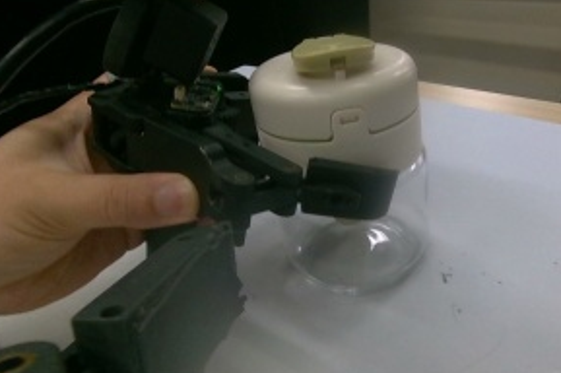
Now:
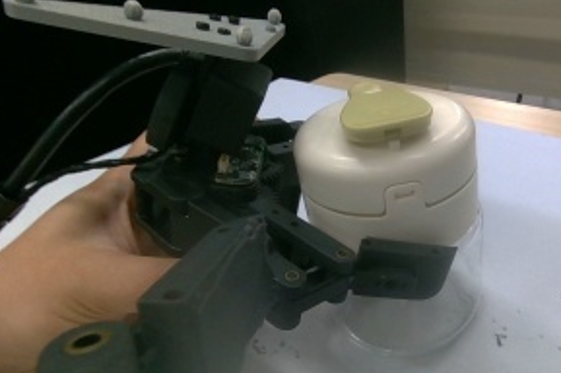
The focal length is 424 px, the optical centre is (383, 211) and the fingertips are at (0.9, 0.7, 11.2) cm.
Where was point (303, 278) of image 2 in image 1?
[252, 180]
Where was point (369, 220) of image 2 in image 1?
[317, 146]
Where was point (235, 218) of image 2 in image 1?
[189, 136]
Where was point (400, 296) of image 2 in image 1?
[346, 213]
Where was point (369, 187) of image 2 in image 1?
[317, 112]
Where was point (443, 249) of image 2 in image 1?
[386, 171]
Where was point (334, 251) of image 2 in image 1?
[283, 165]
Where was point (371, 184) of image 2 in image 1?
[319, 109]
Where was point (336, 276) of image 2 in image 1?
[285, 186]
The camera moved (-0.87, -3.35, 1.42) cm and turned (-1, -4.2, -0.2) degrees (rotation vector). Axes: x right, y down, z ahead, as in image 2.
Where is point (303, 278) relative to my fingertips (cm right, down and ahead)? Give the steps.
Same point in image 1: (252, 180)
Lens distortion: small
With the camera's turn undone = (252, 180) rotated by (1, 4.2, 0.2) degrees = (285, 173)
Shift in y = 173 - 278 = -105 px
Pixels from centre = 173 - 211 = -38 px
Depth = (focal length * move down - pixels from centre * move ahead) / shift = (424 * (-3.35) - (-38) * 1.42) / (-105) = (-1420.4 - (-53.96)) / (-105) = -1366.44 / (-105) = 13.0 cm
Right of the camera = (x - centre x) * depth / focal length = (303 - 383) * 13.0 / 424 = -2.5 cm
Down from the camera = (y - centre y) * depth / focal length = (278 - 211) * 13.0 / 424 = 2.1 cm
From the fingertips = (right, down, depth) - fingertips = (-2.5, 2.1, 13.0) - (0.9, 0.7, 11.2) = (-3.4, 1.4, 1.8) cm
If I closed now, would that point be between the fingertips? no
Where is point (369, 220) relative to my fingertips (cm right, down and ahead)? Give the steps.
Same point in image 1: (317, 146)
Lens distortion: small
With the camera's turn undone = (317, 146) rotated by (1, 4.2, 0.2) degrees = (349, 139)
Shift in y = 139 - 220 = -81 px
Pixels from centre = 139 - 211 = -72 px
Depth = (focal length * move down - pixels from centre * move ahead) / shift = (424 * (-3.35) - (-72) * 1.42) / (-81) = (-1420.4 - (-102.24)) / (-81) = -1318.16 / (-81) = 16.3 cm
Right of the camera = (x - centre x) * depth / focal length = (369 - 383) * 16.3 / 424 = -0.5 cm
Down from the camera = (y - centre y) * depth / focal length = (220 - 211) * 16.3 / 424 = 0.3 cm
From the fingertips = (right, down, depth) - fingertips = (-0.5, 0.3, 16.3) - (0.9, 0.7, 11.2) = (-1.4, -0.4, 5.1) cm
If I closed now, would that point be between the fingertips? no
